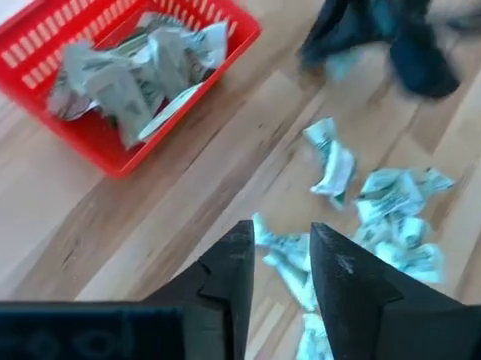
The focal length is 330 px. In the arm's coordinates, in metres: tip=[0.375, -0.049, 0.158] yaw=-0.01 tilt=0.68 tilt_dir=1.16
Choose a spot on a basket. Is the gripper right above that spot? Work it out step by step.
Basket: at (33, 40)
Spot straight below the gripper: (209, 257)
Gap right in the image ≈ -0.128 m
Gap up in the image ≈ 0.135 m
Image right, in the arm's axes = (cos(yaw), sin(yaw)) = (cos(-0.01), sin(-0.01)) = (1.000, -0.010)
Image up, in the arm's axes = (-sin(yaw), cos(yaw)) = (0.010, 1.000)
Move = gap right · image right + gap up · image up = -0.128 · (1.000, -0.010) + 0.135 · (0.010, 1.000) = (-0.127, 0.136) m
Target = tip + move = (0.375, -0.049) + (-0.127, 0.136) = (0.248, 0.087) m
Length of the move = √((-0.127)² + 0.136²) = 0.186 m
Lined up (within 0.02 m)? 0.186 ≥ 0.02, so no
